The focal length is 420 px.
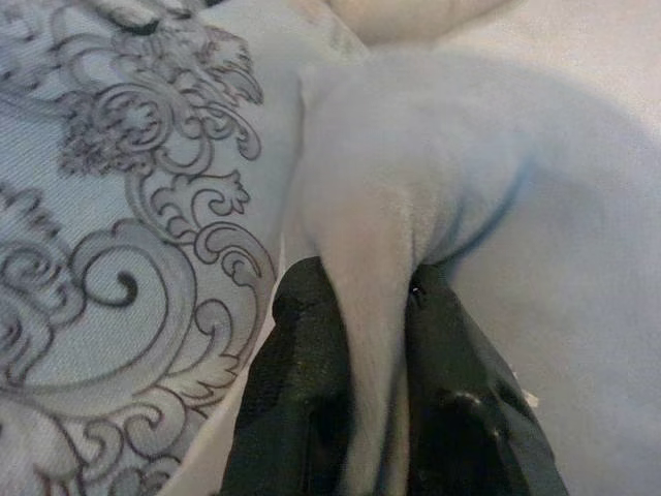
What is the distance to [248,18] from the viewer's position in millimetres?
302

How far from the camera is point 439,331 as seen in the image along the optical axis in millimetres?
65

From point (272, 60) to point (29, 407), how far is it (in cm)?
24.8

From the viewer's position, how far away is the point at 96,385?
5.45 inches

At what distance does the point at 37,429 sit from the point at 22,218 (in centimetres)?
7.0

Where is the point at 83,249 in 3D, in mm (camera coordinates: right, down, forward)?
(-92, 0, 154)

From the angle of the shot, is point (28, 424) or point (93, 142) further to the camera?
point (93, 142)

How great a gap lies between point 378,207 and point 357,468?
0.045m

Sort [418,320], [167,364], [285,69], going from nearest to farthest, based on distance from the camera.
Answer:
[418,320], [167,364], [285,69]

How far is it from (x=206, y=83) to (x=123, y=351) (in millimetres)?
155

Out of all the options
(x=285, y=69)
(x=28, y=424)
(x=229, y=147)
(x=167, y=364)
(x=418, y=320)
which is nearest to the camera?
(x=418, y=320)

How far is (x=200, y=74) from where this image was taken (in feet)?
0.770

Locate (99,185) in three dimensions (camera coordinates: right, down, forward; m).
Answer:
(-0.094, -0.026, 0.168)

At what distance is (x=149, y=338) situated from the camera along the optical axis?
6.14 inches

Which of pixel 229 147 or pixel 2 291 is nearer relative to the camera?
pixel 2 291

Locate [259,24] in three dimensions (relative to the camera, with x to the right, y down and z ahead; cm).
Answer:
(-5.5, -16.5, 30.7)

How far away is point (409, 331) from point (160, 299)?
0.415ft

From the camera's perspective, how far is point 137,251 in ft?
0.549

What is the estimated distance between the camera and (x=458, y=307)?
0.231 feet

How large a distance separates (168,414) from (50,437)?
3.5cm

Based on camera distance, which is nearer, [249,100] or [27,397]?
[27,397]

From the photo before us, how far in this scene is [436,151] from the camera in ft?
0.332

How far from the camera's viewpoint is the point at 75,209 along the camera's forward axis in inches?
6.21
